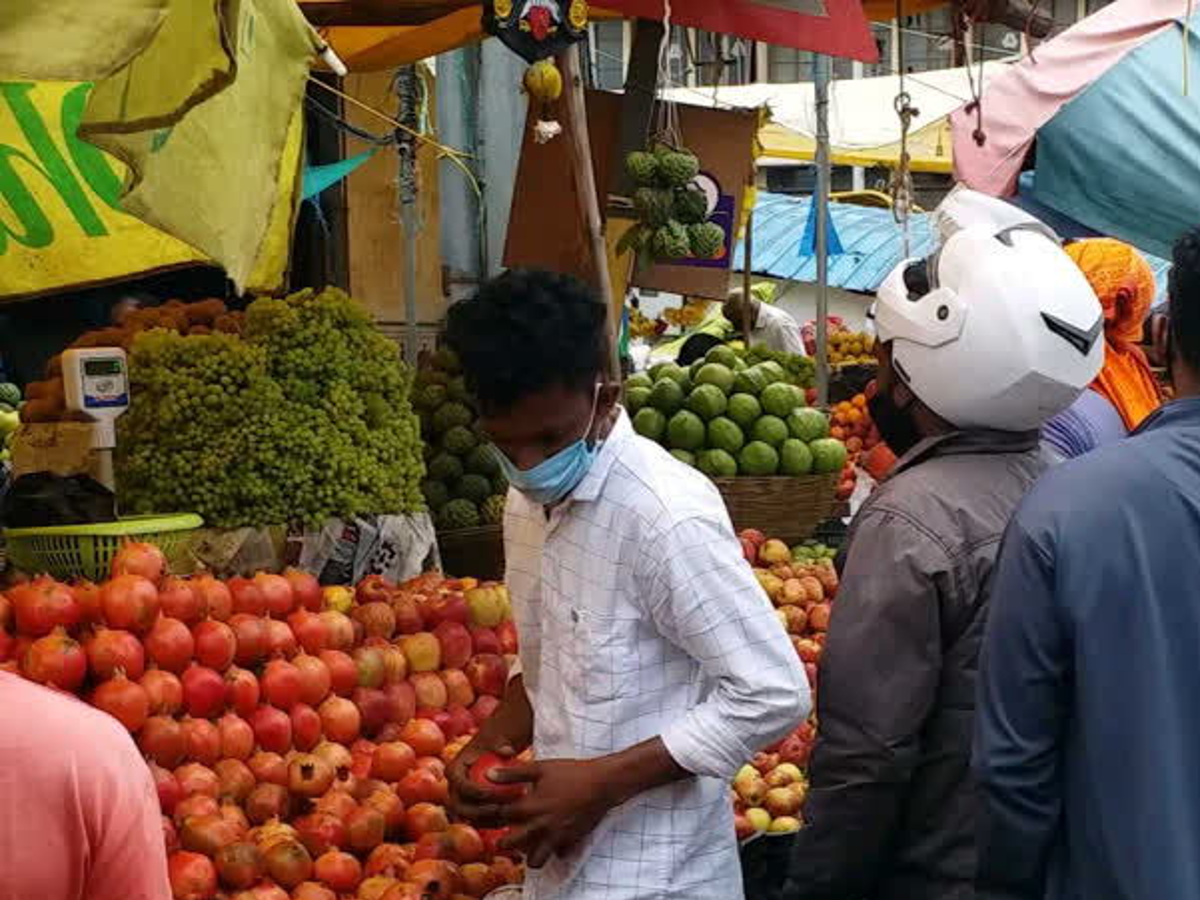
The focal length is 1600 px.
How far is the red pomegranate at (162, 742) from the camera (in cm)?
334.8
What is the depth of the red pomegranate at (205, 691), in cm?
352.1
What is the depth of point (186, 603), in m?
3.67
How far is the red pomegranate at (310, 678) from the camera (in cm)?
376.6
